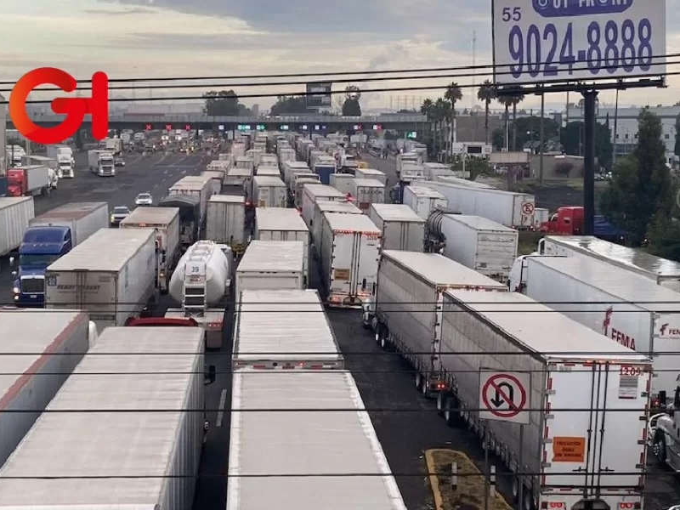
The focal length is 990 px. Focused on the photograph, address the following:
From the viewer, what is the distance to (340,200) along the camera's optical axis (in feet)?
176

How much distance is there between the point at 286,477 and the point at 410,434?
11.6m

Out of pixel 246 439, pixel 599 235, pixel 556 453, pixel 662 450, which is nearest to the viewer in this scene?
pixel 246 439

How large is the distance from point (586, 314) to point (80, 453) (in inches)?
647

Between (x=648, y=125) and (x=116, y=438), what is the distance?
47.5 metres

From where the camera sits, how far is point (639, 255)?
3318 centimetres

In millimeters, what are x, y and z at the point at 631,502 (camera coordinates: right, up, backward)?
(5112, -4352, -17261)

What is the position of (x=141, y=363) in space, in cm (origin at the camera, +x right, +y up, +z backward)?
(-372, -203, -1865)

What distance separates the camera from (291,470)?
13.0 metres

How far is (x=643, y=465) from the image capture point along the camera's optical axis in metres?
17.3

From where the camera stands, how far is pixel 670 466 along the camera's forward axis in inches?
854

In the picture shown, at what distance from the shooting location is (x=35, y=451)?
1339 cm

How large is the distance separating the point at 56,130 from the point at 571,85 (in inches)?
1110

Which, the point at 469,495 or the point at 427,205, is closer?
the point at 469,495

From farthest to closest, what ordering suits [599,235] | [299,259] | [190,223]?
[599,235] > [190,223] > [299,259]

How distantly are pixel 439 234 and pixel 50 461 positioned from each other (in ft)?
127

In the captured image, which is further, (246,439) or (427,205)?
(427,205)

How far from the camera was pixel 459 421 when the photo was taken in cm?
2440

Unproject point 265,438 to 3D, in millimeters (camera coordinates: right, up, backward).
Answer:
(-1077, -2654, -14377)

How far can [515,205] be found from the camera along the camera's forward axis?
201 feet

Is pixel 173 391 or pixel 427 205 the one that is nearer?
pixel 173 391

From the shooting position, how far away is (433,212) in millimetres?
54320

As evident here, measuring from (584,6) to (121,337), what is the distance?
2621cm
